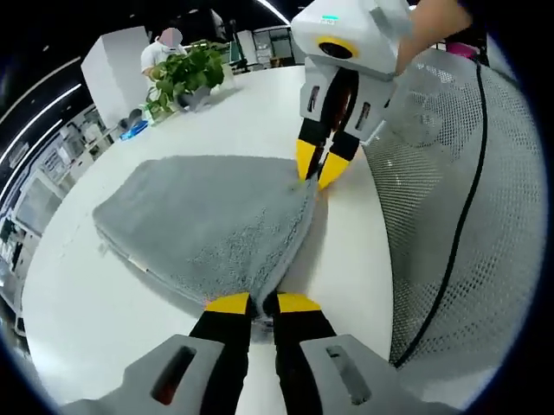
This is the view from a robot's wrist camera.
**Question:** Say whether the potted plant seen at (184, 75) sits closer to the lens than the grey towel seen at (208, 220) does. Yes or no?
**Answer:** no

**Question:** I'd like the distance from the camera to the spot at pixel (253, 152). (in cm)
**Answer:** 26

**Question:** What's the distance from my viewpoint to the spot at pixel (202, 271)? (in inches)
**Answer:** 5

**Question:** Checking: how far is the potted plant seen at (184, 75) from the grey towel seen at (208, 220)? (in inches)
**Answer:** 27

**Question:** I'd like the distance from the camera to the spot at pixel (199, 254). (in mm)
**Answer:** 143

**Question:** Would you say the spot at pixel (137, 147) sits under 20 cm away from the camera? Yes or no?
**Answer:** no

